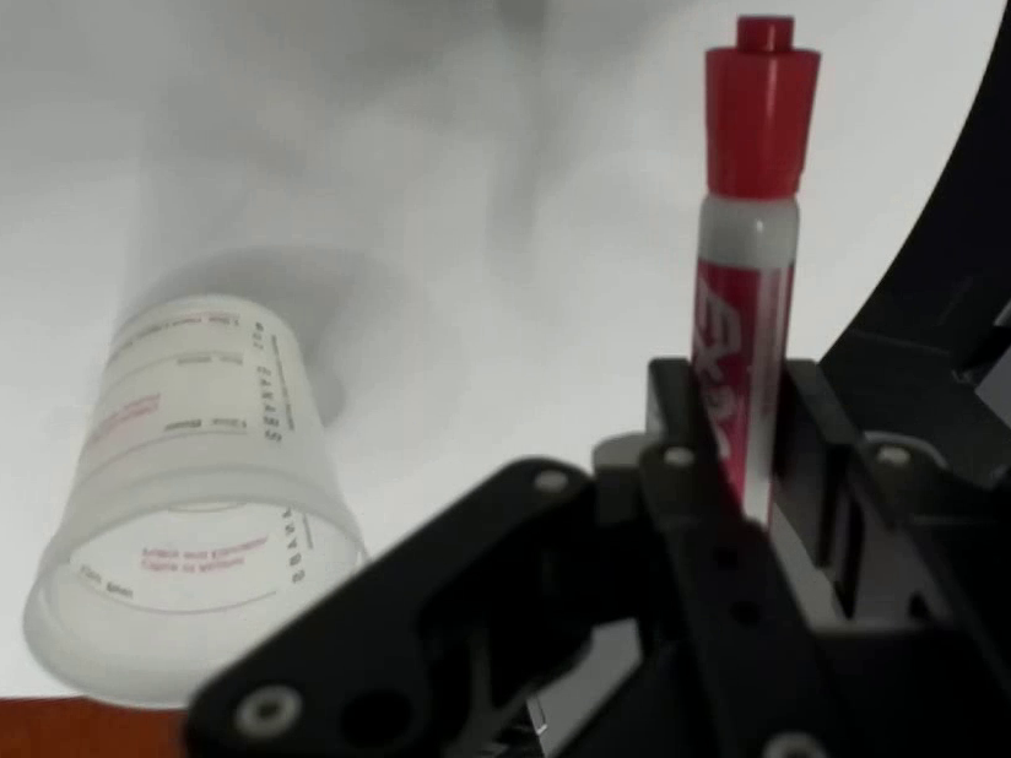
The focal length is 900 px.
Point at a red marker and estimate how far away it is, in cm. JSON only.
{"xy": [760, 69], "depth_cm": 13.7}
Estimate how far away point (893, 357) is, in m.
1.61
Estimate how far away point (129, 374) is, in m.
0.28
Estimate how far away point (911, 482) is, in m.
0.12
